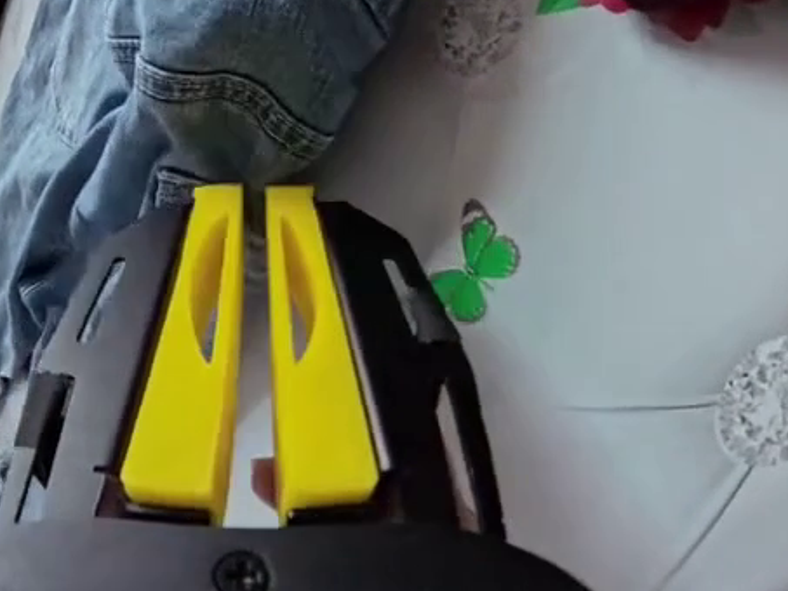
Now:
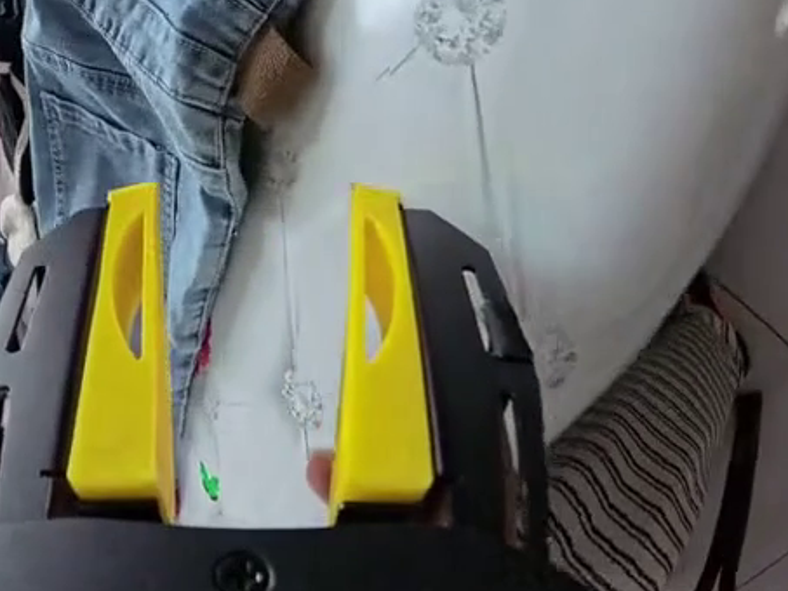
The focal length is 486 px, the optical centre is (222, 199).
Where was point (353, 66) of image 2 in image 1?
[602, 357]
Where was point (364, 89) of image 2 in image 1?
[600, 395]
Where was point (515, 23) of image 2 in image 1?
out of view
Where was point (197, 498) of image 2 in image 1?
hidden
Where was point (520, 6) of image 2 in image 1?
out of view
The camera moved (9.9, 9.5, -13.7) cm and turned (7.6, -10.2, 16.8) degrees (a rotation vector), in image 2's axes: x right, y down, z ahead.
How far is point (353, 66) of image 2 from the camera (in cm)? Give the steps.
Match in image 1: (602, 357)
Lens distortion: too large to triangulate
Estimated depth ≈ 23.9 cm
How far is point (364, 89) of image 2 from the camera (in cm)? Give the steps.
Match in image 1: (600, 395)
Lens distortion: too large to triangulate
Estimated depth ≈ 23.5 cm
